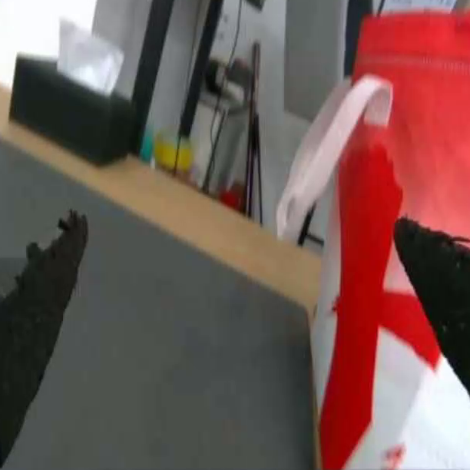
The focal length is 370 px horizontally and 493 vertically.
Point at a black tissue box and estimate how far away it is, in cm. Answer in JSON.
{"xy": [94, 124], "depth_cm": 71.4}
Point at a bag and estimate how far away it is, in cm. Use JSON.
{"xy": [462, 145], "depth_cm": 20.9}
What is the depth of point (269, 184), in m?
2.877
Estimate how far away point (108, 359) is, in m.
0.352
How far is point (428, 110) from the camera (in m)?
0.223
